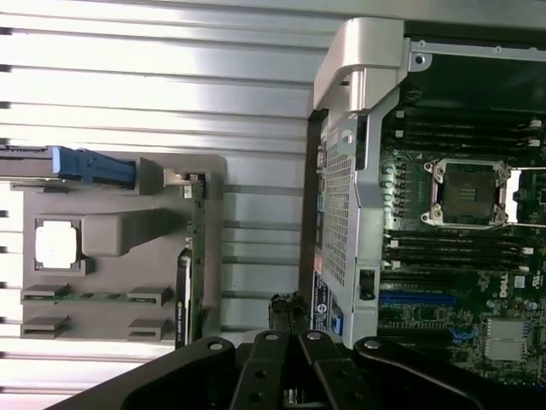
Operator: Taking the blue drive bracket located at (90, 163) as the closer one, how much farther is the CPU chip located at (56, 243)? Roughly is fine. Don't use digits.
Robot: Ten centimetres.
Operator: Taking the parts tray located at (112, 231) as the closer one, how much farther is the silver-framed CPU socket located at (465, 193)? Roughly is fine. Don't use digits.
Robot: Thirteen centimetres.
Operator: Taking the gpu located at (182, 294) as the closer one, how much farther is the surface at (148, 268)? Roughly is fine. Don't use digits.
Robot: Seven centimetres.
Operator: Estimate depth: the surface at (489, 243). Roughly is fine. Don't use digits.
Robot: Thirty-seven centimetres.
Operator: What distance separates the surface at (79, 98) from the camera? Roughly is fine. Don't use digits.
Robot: Thirty-seven centimetres.
